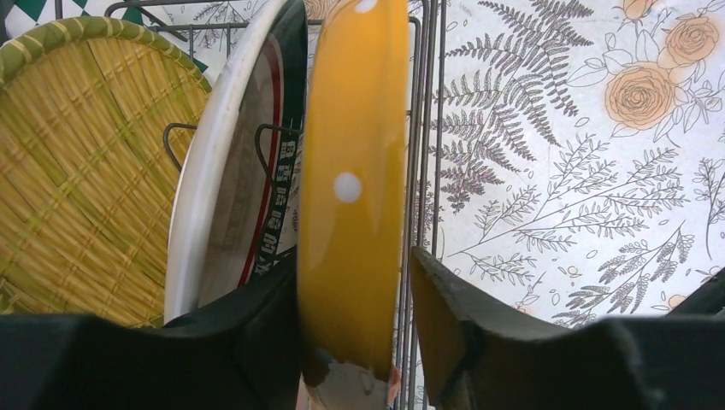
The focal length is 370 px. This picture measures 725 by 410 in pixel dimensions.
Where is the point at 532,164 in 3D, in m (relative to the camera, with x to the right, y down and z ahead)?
(0.115, -0.030, 0.251)

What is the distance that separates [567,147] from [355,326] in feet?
0.703

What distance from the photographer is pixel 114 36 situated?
186mm

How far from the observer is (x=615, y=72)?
234mm

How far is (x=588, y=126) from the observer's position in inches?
9.48

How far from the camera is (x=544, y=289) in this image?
259 millimetres

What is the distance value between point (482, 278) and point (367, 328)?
0.190 meters

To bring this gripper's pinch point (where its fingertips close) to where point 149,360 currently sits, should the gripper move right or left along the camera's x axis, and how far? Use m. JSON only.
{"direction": "left", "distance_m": 0.024}

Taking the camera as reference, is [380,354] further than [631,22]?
No

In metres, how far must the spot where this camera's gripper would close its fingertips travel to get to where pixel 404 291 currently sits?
0.141

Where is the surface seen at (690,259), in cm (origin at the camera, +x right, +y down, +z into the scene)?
(21.3, 3.3, 23.7)

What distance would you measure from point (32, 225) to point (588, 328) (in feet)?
0.701

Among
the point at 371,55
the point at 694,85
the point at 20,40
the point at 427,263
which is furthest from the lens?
the point at 694,85

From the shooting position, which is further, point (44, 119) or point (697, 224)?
point (697, 224)

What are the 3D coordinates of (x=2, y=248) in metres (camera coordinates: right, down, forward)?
(-0.151, 0.016, 0.152)

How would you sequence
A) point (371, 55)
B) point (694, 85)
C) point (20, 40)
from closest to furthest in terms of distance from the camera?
point (371, 55), point (20, 40), point (694, 85)

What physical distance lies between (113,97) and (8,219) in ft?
0.258

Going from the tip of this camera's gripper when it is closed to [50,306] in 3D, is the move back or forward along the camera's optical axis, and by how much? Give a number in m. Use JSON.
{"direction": "forward", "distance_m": 0.021}

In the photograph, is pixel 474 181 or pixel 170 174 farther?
pixel 474 181

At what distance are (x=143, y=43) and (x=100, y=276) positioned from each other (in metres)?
0.131

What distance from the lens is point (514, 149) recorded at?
0.252m

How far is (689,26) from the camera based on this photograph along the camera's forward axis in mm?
223

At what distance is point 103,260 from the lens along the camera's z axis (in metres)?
0.201

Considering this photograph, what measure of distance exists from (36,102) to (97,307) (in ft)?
0.348

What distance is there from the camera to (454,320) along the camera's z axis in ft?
0.252

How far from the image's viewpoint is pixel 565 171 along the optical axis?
247 millimetres

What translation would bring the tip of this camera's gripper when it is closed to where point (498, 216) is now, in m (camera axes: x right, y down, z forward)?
(0.097, -0.013, 0.110)
